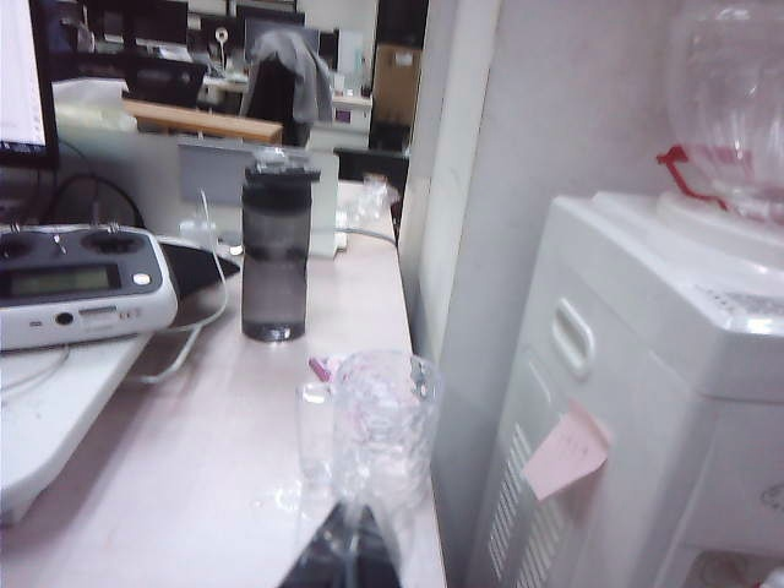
(1) I'd like to know the width of the dark bottle near (276, 190). (in cm) Roughly is fine. Don't use digits.
Solution: Seven centimetres.
(2) What is the real-world size of the dark bottle near (276, 190) at its longest (cm)? Roughly is fine. Don't use digits.
Solution: Twenty-one centimetres.
